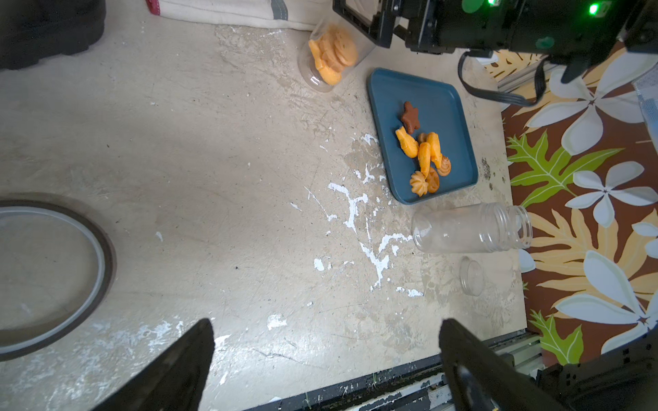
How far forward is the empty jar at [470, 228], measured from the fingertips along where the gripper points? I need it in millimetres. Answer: Roughly 201 mm
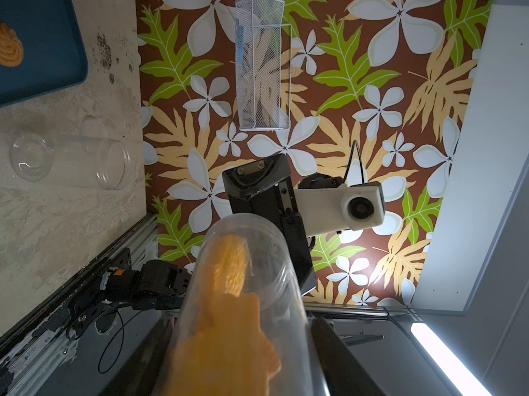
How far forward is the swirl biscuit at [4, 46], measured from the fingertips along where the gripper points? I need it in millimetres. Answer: Roughly 236 mm
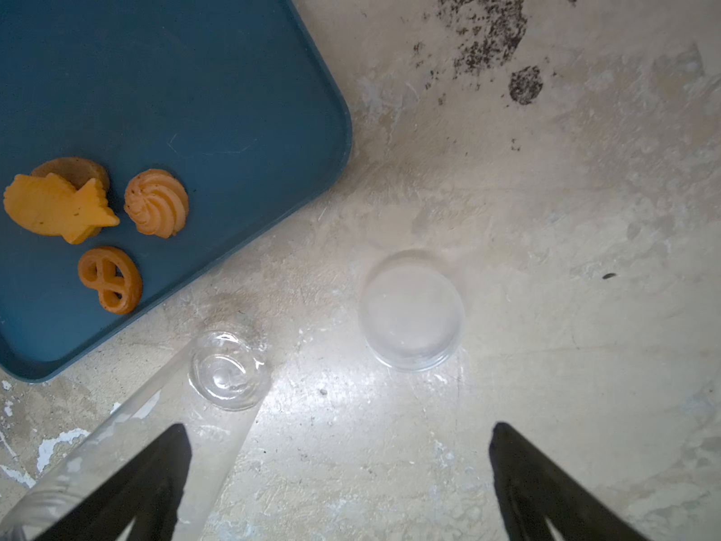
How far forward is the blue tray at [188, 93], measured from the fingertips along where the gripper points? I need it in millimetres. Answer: Roughly 154 mm
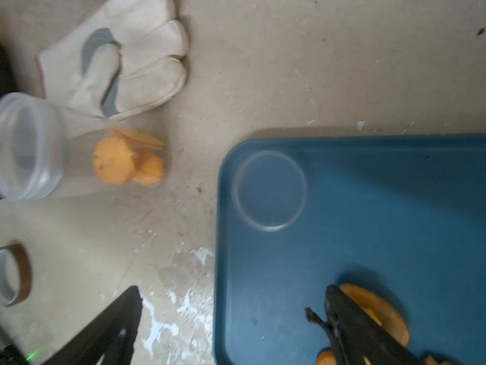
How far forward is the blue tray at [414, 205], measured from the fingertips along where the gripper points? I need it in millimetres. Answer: Roughly 65 mm
